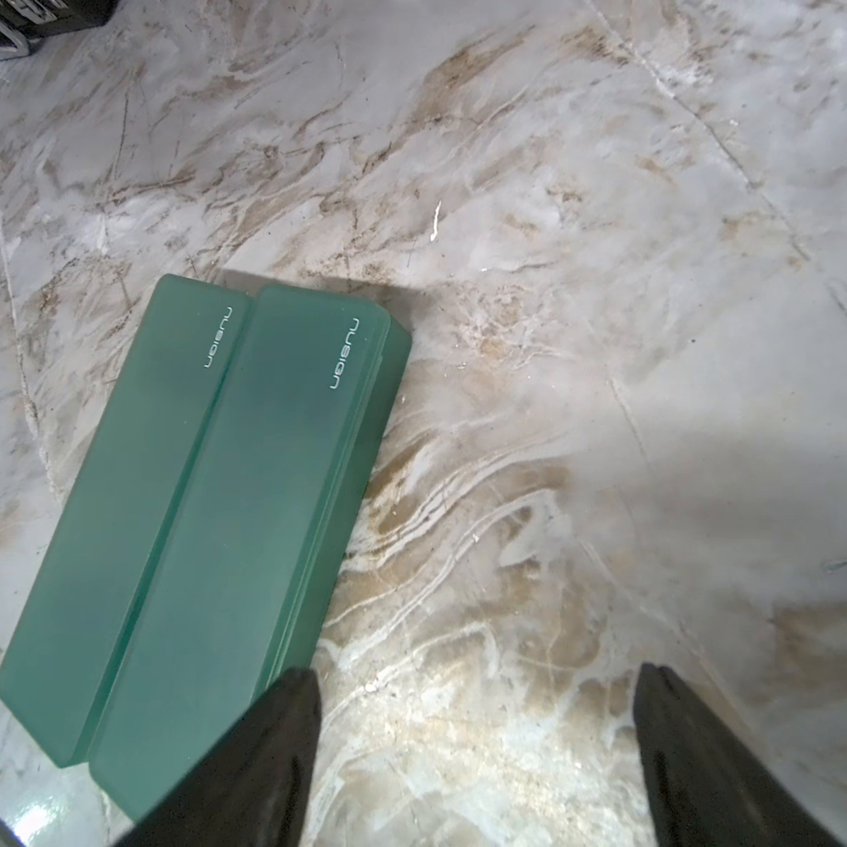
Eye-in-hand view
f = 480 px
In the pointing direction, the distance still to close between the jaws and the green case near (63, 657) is 7.5 cm.
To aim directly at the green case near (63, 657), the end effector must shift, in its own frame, down.
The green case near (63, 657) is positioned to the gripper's left.
